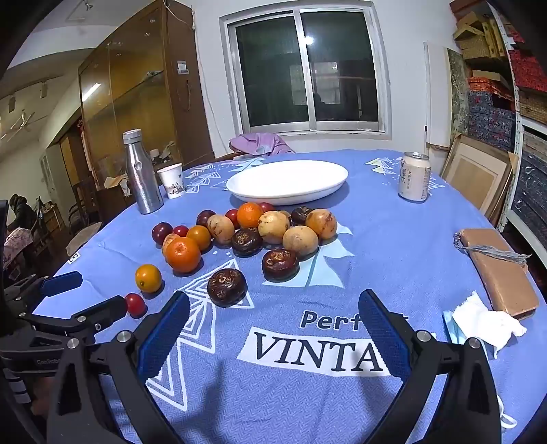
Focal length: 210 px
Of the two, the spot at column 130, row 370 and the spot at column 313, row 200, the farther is the spot at column 313, row 200.
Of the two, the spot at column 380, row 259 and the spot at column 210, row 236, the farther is the spot at column 210, row 236.
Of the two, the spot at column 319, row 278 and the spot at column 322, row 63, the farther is the spot at column 322, row 63.
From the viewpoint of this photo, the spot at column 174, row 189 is 0.516 m away.
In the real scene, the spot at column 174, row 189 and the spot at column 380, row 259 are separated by 0.514 m, point to point.
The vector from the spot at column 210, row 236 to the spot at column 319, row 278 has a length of 0.168 m.
